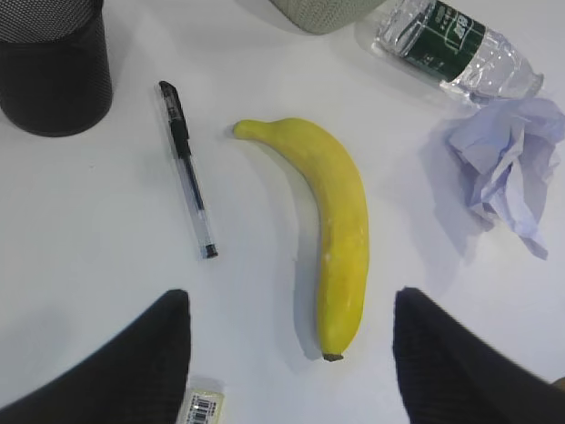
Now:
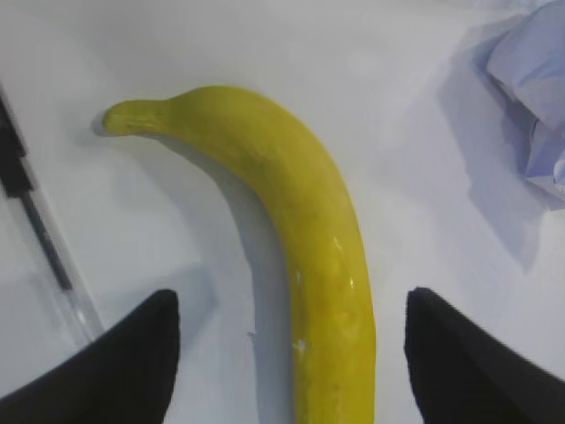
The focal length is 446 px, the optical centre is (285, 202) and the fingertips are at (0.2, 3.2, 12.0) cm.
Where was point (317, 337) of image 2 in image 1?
[338, 252]
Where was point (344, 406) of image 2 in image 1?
[348, 289]
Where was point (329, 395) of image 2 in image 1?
[340, 283]
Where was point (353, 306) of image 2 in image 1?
[360, 240]
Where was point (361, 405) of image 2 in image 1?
[358, 292]
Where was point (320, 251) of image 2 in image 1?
[344, 207]
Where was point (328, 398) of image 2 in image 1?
[340, 284]
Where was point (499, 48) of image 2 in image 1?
[457, 130]
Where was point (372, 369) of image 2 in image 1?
[366, 277]
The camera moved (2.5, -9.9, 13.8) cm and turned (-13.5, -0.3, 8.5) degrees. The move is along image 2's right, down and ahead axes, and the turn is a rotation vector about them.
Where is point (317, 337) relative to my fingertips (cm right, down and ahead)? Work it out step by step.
Match in image 1: (338, 252)
Lens distortion: small
Without the rotation = (338, 252) rotated by (13.5, 0.3, -8.5) degrees = (340, 138)
Parallax in y = 138 - 337 = -199 px
Pixels from centre = 138 - 202 = -64 px
Depth = (focal length * move down - pixels from centre * move ahead) / parallax = (446 * (-9.9) - (-64) * 13.8) / (-199) = (-4415.4 - (-883.2)) / (-199) = -3532.2 / (-199) = 17.7 cm
Right of the camera = (x - centre x) * depth / focal length = (317 - 285) * 17.7 / 446 = 1.3 cm
Down from the camera = (y - centre y) * depth / focal length = (337 - 202) * 17.7 / 446 = 5.4 cm
Offset = (right, down, depth) - fingertips = (1.3, 5.4, 17.7) - (0.2, 3.2, 12.0) = (1.1, 2.2, 5.7) cm
Would the fingertips close on that exact spot? no
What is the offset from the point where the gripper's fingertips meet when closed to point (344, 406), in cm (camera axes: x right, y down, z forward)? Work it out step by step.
Match in image 1: (348, 289)
Lens distortion: small
Without the rotation = (348, 289) rotated by (13.5, 0.3, -8.5) degrees = (354, 173)
Parallax in y = 173 - 406 = -233 px
Pixels from centre = 173 - 202 = -29 px
Depth = (focal length * move down - pixels from centre * move ahead) / parallax = (446 * (-9.9) - (-29) * 13.8) / (-233) = (-4415.4 - (-400.2)) / (-233) = -4015.2 / (-233) = 17.2 cm
Right of the camera = (x - centre x) * depth / focal length = (344 - 285) * 17.2 / 446 = 2.3 cm
Down from the camera = (y - centre y) * depth / focal length = (406 - 202) * 17.2 / 446 = 7.9 cm
Offset = (right, down, depth) - fingertips = (2.3, 7.9, 17.2) - (0.2, 3.2, 12.0) = (2.1, 4.7, 5.2) cm
Would the fingertips close on that exact spot? no
